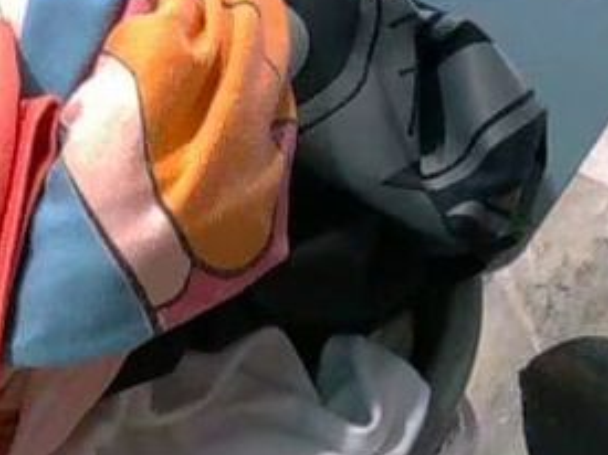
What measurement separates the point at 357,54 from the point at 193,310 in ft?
0.304

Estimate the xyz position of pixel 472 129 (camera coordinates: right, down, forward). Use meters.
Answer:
(0.050, -0.029, 0.280)

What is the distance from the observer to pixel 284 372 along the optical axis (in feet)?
0.958

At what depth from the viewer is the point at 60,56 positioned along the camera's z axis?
24.7cm

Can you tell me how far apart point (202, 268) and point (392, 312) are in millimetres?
90

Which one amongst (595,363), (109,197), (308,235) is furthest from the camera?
(308,235)

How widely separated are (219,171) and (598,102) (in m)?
0.283

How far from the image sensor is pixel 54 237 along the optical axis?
8.77 inches

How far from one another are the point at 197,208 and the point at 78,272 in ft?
0.115

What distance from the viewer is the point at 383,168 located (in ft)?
0.864

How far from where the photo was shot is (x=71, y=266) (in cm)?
22.0

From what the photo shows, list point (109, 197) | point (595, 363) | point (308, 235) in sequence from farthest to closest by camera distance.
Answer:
1. point (308, 235)
2. point (109, 197)
3. point (595, 363)

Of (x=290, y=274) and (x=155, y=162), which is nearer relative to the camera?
(x=155, y=162)

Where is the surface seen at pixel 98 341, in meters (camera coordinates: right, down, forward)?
(-0.053, 0.030, 0.224)

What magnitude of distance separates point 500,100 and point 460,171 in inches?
0.99

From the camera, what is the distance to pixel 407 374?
12.41 inches

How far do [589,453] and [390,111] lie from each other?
187 millimetres

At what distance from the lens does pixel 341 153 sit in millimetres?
261

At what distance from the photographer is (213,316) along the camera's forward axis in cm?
27.8

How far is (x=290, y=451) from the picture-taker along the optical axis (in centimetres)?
29.2

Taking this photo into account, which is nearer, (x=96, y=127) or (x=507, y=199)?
(x=96, y=127)

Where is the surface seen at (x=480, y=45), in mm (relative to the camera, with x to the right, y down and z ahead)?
(54, -56, 291)

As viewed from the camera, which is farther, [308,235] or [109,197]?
[308,235]
